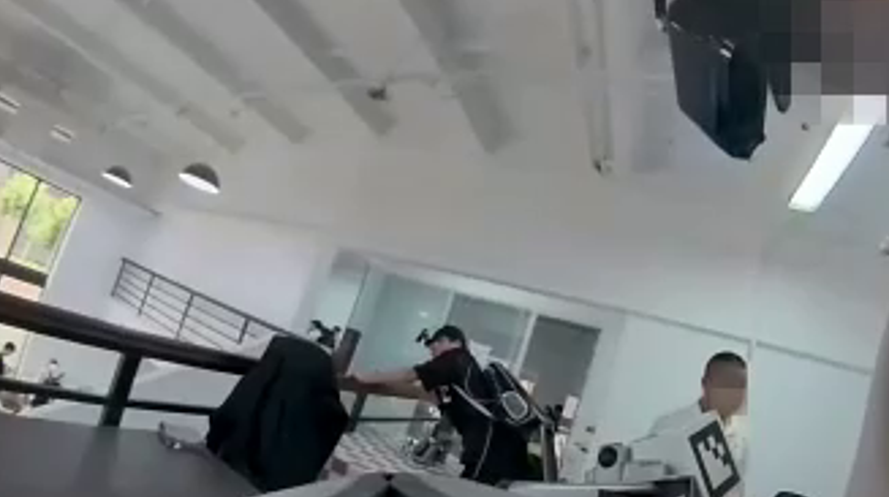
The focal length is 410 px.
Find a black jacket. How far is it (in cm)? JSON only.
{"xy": [278, 427], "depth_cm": 102.9}
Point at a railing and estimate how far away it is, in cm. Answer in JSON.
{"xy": [224, 329], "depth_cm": 462.6}
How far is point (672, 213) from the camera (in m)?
3.238
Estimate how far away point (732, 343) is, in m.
2.805
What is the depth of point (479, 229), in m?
3.891
